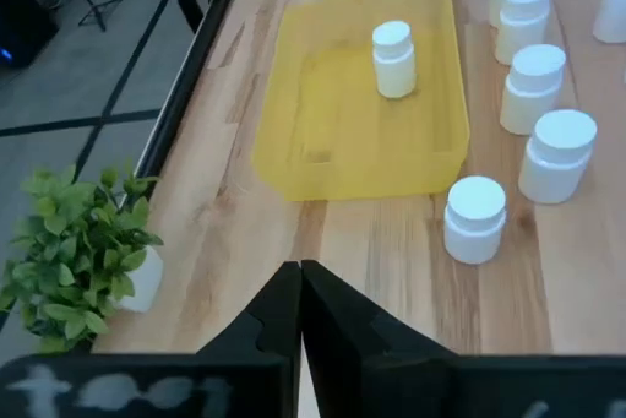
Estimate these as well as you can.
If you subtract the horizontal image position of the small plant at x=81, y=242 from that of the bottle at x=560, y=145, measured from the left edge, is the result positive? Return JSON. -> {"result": "yes"}
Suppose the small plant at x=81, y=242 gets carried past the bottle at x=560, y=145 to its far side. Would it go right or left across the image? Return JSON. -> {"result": "right"}
